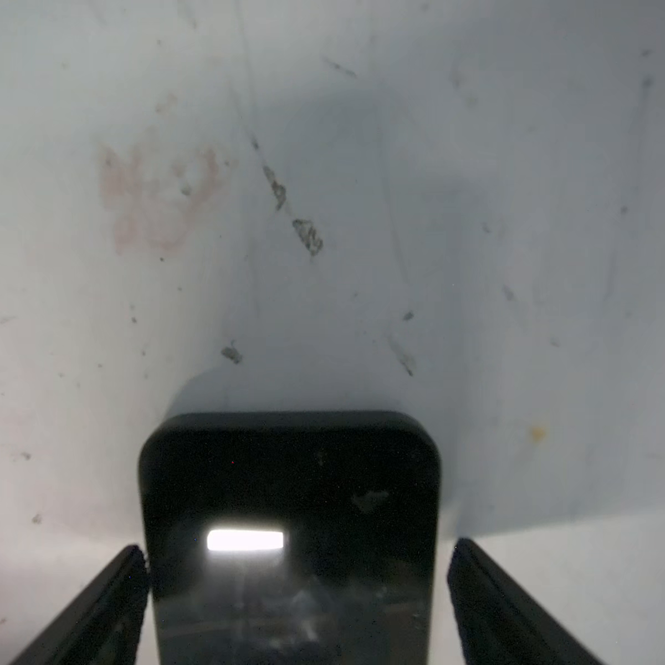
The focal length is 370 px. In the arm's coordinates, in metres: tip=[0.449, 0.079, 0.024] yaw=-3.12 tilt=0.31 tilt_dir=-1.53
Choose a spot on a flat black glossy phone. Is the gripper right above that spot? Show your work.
Flat black glossy phone: pixel (291, 477)
Where the gripper would land: (291, 557)
Error right in the image ≈ 0.000 m
Error up in the image ≈ 0.021 m
Image right, in the arm's axes = (cos(yaw), sin(yaw)) = (cos(-3.12), sin(-3.12)) = (-1.000, -0.022)
Image up, in the arm's axes = (-sin(yaw), cos(yaw)) = (0.022, -1.000)
Move = error right × image right + error up × image up = 0.000 × (-1.000, -0.022) + 0.021 × (0.022, -1.000) = (0.000, -0.021) m
New position = tip + move = (0.449, 0.079) + (0.000, -0.021) = (0.449, 0.058) m
Distance to move = √(0.000² + (-0.021)²) = 0.021 m
Lined up (within 0.02 m)? 0.021 ≥ 0.02, so no
